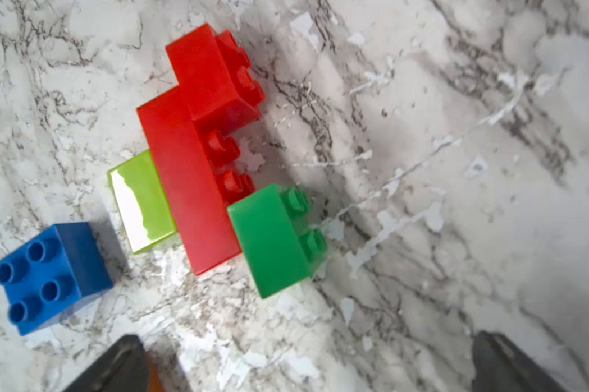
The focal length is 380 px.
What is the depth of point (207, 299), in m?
0.160
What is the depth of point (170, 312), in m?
0.162
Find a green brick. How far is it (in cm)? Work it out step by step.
Location: (281, 248)
Edge pixels: (243, 252), (306, 225)
Apparent span = √((306 - 243)² + (252 - 225)²) = 69 px
Actual span ≈ 2.3 cm
Depth = focal length · actual span / apparent span = 380 · 2.3 / 69 = 12.7 cm
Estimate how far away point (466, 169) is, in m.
0.149
